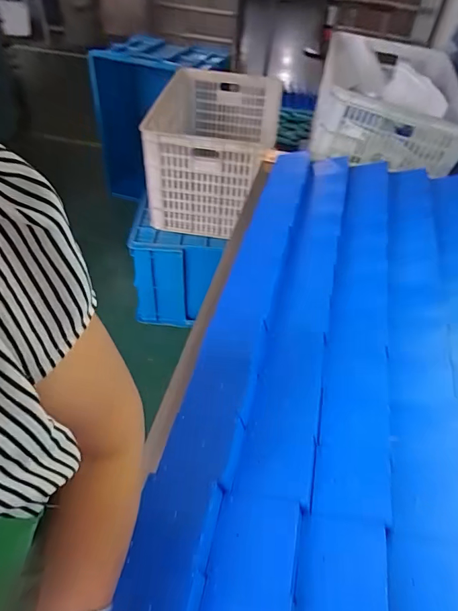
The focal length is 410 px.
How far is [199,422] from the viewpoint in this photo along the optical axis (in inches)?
21.73

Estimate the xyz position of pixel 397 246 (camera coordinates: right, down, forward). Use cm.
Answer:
(33.9, -11.9, 81.6)

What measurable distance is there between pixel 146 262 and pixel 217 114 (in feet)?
2.325

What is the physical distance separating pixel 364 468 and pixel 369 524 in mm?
71

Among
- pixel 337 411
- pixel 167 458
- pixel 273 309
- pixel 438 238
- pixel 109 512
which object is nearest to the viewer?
pixel 109 512

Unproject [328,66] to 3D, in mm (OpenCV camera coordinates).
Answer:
(354, -856, 1454)

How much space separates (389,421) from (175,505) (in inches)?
12.36

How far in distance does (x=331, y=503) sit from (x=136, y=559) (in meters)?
0.232

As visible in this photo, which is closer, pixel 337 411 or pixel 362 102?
pixel 337 411

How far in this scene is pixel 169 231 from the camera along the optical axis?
4.726ft

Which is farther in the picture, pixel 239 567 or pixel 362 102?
pixel 362 102

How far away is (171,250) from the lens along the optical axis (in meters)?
1.386

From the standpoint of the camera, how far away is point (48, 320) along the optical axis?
22.4 centimetres

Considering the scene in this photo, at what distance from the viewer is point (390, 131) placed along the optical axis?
3.668 feet

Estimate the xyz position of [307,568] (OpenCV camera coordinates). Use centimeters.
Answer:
(8.6, 28.8, 44.6)

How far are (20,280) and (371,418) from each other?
509 mm

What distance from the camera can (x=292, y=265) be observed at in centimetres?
78.7

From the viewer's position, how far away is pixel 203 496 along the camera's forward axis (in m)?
0.491

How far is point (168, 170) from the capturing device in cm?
129.4

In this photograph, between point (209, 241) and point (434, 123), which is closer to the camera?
point (434, 123)

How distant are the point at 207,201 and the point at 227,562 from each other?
3.642 ft

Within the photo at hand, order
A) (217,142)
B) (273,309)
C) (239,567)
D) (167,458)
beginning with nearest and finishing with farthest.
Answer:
(239,567), (167,458), (273,309), (217,142)

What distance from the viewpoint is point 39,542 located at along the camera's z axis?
333mm
